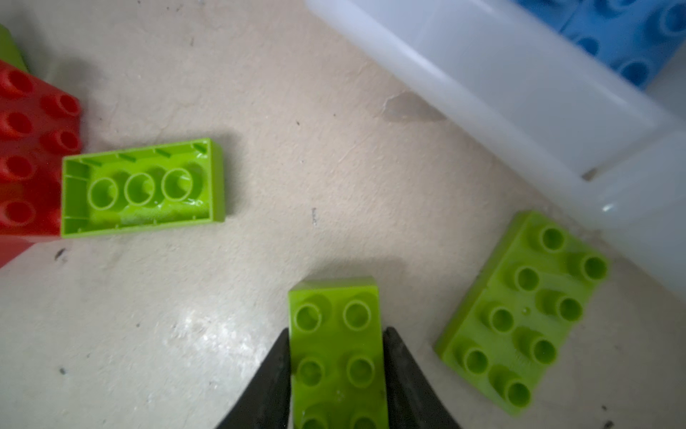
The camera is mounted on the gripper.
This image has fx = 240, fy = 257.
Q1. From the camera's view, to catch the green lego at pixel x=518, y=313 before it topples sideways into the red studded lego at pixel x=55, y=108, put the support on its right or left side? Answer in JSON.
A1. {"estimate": "left"}

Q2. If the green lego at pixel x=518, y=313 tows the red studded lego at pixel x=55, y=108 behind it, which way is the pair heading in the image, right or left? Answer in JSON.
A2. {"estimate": "right"}

